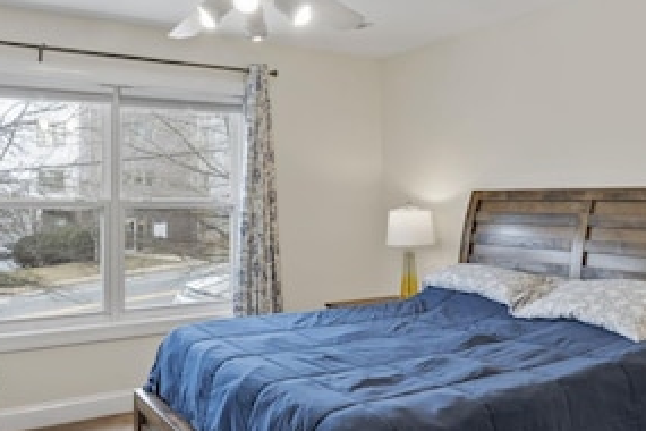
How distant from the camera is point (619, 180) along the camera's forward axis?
3.53m

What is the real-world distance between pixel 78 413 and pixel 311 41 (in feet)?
9.72

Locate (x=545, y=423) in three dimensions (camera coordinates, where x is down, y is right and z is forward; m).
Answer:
(0.67, 0.71, 2.09)

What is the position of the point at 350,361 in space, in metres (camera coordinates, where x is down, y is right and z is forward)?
(0.56, 0.10, 2.44)

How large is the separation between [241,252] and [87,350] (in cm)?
117

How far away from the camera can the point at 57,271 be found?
3.90 meters

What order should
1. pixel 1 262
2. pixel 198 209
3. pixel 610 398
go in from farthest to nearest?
pixel 198 209 > pixel 1 262 > pixel 610 398

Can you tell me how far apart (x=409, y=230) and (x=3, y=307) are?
106 inches

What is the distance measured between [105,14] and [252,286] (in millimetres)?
1993

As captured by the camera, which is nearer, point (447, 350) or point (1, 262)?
point (447, 350)

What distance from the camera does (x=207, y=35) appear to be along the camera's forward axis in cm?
424

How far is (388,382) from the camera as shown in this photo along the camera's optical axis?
7.18 ft

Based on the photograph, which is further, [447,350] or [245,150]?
[245,150]

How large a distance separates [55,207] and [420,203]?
260 cm

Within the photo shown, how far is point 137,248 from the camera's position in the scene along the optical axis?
4.17m

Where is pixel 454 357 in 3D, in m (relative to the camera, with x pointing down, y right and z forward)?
(0.56, 0.51, 2.52)

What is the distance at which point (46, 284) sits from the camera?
3.87 m

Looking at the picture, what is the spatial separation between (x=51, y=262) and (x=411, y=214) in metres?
2.45

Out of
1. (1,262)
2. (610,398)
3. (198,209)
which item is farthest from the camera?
(198,209)

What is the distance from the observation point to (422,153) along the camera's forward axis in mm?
4773

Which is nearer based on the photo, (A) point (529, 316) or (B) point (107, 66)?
(A) point (529, 316)

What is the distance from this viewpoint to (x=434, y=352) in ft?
8.56

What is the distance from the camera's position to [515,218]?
397cm
